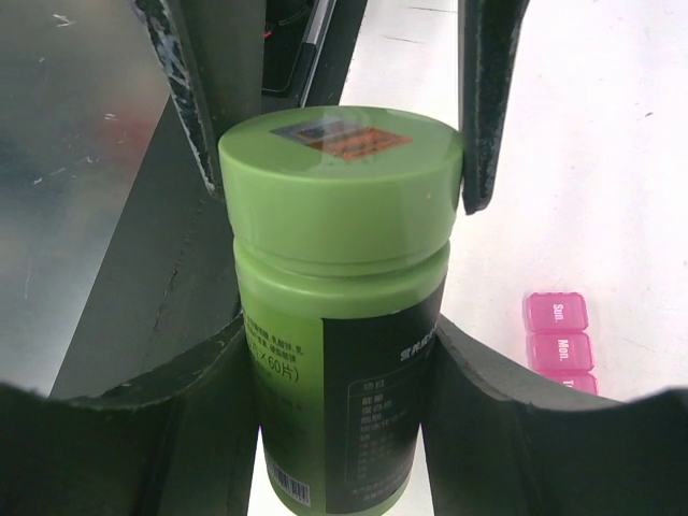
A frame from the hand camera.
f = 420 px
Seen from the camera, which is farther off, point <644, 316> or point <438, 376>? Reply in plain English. Point <644, 316> is the farther one.
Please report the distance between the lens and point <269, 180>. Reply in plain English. Approximately 2.8 inches.
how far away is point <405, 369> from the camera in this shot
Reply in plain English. That's 3.8 inches.
